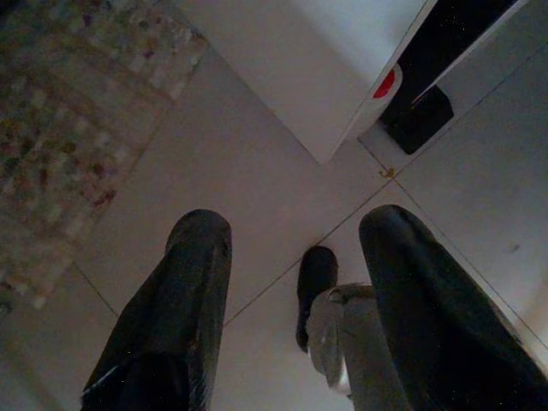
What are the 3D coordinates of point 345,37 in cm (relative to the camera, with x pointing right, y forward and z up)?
(5.0, 24.4, 11.7)

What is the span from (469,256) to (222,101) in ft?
1.776

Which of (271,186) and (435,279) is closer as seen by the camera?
(435,279)

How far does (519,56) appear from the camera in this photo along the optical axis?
2.104 feet

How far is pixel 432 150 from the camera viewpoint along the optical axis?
636 mm

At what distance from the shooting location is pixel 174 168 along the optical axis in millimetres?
666

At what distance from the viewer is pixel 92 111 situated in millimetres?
681

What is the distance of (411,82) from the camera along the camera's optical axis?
1.503 feet

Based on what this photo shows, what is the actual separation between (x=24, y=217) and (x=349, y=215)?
626 mm

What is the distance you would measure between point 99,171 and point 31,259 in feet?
0.705

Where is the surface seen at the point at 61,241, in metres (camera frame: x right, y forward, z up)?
(-0.414, 0.670, -0.072)

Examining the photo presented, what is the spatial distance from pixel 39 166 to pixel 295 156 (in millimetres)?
501

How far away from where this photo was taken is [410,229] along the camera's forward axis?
8.6 centimetres

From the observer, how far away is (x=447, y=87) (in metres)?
0.641

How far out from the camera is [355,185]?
638 mm

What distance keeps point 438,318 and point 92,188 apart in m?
0.722

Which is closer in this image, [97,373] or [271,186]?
[97,373]

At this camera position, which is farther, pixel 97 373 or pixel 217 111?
pixel 217 111

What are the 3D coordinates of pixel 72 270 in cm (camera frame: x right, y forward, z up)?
(-39.1, 66.8, -12.8)

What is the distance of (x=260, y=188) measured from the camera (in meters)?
0.647

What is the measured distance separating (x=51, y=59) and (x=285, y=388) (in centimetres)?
78.2
